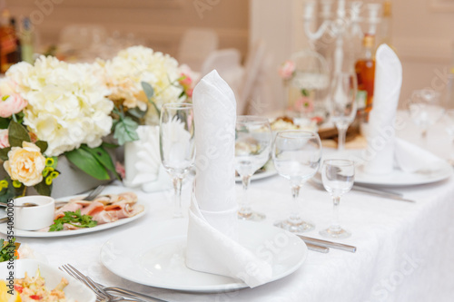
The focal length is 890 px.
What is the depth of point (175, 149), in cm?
135.2
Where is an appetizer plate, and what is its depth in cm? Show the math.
Location: (172, 258)
Opposite edges: (101, 258), (306, 251)
Apparent span = sqrt((306 - 101)^2 + (258 - 251)^2) = 205 px
Real span ≈ 28.2 cm
Distance = focal length * real span / apparent span = 890 * 28.2 / 205 = 122.4 cm
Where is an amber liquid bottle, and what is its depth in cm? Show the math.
Location: (365, 78)
Opposite edges: (363, 121), (368, 34)
Apparent span = sqrt((368 - 363)^2 + (121 - 34)^2) = 87 px
Real span ≈ 20.0 cm
Distance = focal length * real span / apparent span = 890 * 20.0 / 87 = 204.6 cm
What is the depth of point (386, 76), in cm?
163.0
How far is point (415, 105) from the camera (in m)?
1.886
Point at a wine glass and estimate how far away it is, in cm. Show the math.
Location: (177, 145)
Opposite edges: (176, 103), (178, 217)
Apparent span = sqrt((178 - 176)^2 + (217 - 103)^2) = 114 px
Real span ≈ 17.1 cm
Distance = focal length * real span / apparent span = 890 * 17.1 / 114 = 133.5 cm
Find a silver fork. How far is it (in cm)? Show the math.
Location: (93, 286)
Opposite edges: (60, 267), (143, 301)
Apparent span = sqrt((143 - 60)^2 + (301 - 267)^2) = 90 px
Real span ≈ 11.6 cm
Distance = focal length * real span / apparent span = 890 * 11.6 / 90 = 114.7 cm
